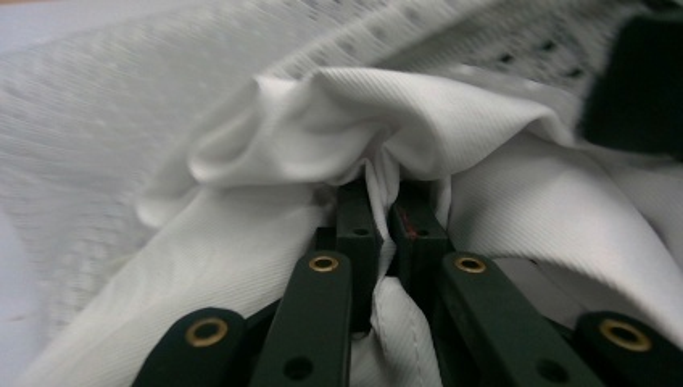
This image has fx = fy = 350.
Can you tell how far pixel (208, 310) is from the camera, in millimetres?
62 millimetres.
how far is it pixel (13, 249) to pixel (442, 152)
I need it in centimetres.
18.9 centimetres.
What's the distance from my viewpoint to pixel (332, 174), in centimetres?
9.5 centimetres.
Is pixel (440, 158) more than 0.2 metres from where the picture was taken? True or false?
False.
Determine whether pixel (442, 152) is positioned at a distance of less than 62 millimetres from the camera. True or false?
False.
